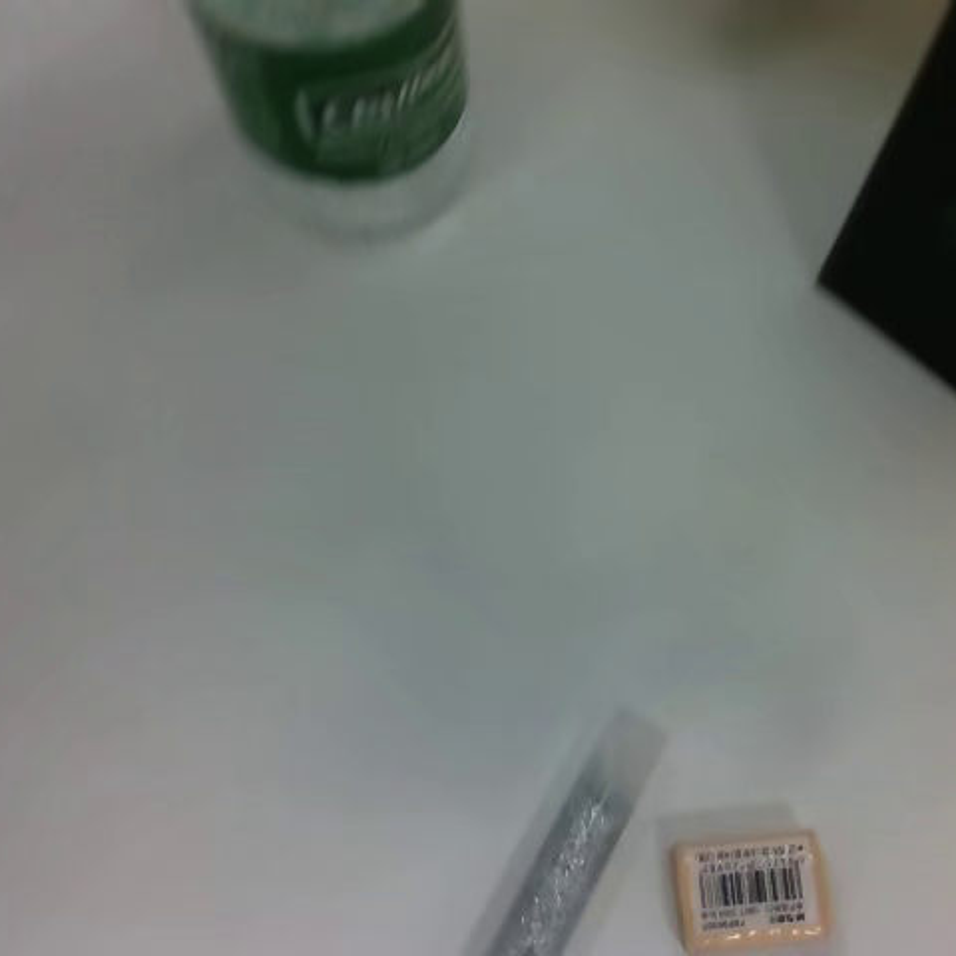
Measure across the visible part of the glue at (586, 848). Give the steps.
Actual span ≈ 1.5 cm
Edge pixels: (548, 828), (608, 860)
Apparent span = sqrt((608 - 548)^2 + (860 - 828)^2) = 68 px
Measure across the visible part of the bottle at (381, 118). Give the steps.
Actual span ≈ 5.4 cm
Edge pixels: (234, 118), (467, 118)
Apparent span = 467 - 234 = 233 px
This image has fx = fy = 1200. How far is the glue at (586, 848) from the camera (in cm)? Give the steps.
Distance = focal length * actual span / apparent span = 1200 * 1.5 / 68 = 26.5 cm
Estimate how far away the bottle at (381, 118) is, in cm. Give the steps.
Distance = focal length * actual span / apparent span = 1200 * 5.4 / 233 = 27.8 cm
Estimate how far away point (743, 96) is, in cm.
33.9
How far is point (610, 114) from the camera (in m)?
0.334
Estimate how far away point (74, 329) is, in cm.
30.0
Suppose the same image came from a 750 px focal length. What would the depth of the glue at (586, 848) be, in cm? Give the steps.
Distance = focal length * actual span / apparent span = 750 * 1.5 / 68 = 16.5 cm
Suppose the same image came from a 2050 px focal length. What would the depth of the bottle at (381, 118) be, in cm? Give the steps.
Distance = focal length * actual span / apparent span = 2050 * 5.4 / 233 = 47.5 cm
